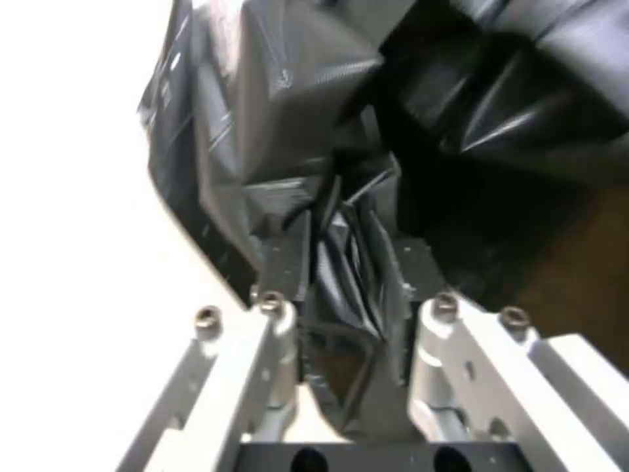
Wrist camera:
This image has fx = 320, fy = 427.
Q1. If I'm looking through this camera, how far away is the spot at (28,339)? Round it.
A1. 19 cm

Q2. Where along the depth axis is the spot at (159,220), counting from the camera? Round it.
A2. 22 cm

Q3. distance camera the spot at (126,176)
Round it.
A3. 21 cm

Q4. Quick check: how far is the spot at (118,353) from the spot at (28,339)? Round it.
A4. 5 cm

